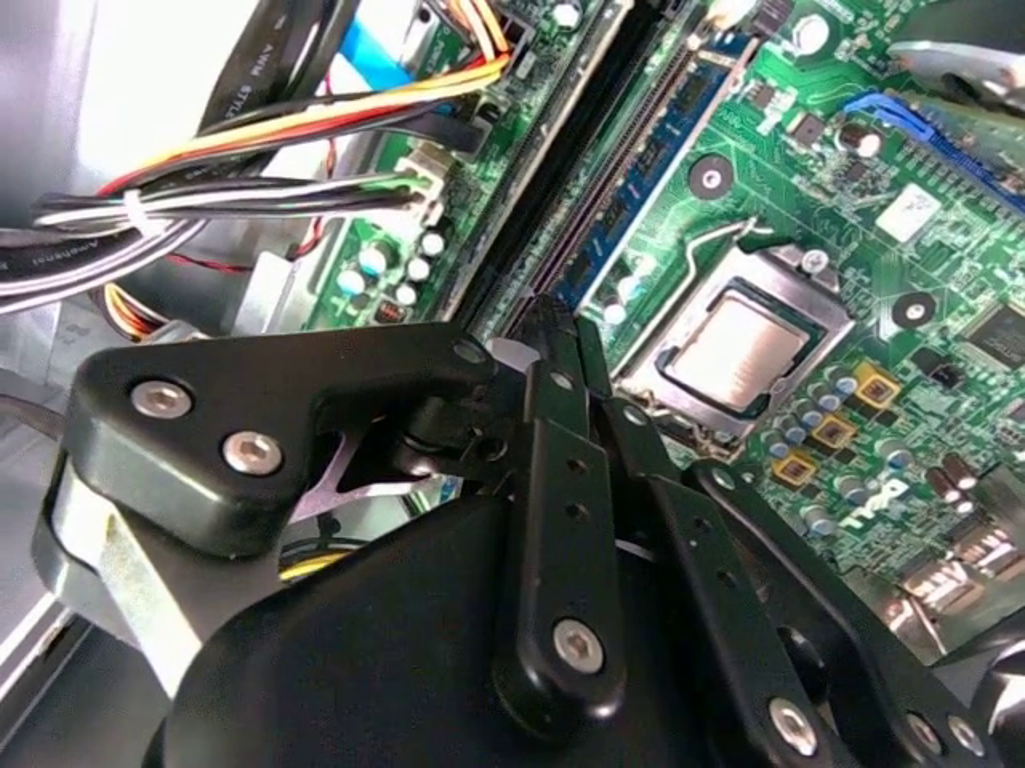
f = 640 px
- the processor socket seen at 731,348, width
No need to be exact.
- Approximately 56 millimeters.
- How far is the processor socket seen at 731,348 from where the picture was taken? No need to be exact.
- Approximately 190 millimeters.
